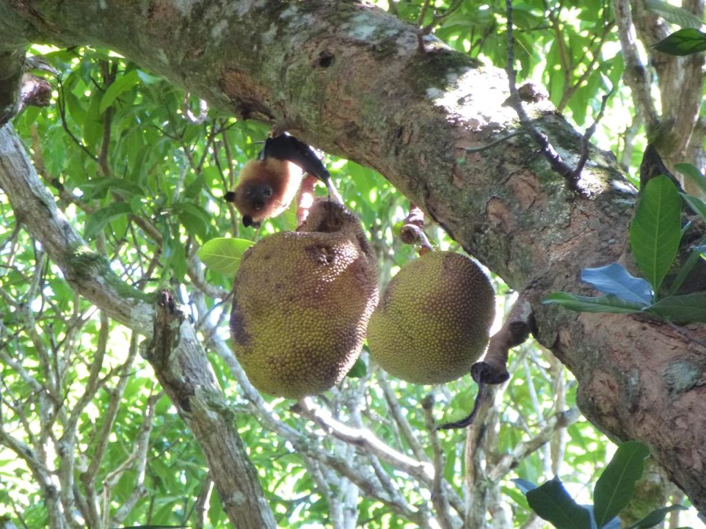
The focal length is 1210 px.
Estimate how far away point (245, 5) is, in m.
1.733
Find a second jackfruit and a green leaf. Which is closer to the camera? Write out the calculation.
Second jackfruit: pixel (433, 319), depth: about 178.1 cm
Green leaf: pixel (656, 230), depth: about 129.0 cm
Comparison: 129.0 < 178.1
Closer to the camera: green leaf
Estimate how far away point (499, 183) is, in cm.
146.9
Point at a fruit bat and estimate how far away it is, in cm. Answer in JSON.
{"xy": [274, 179], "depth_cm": 209.4}
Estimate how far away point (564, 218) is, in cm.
141.5
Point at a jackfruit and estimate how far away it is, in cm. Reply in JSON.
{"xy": [305, 303], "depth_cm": 184.3}
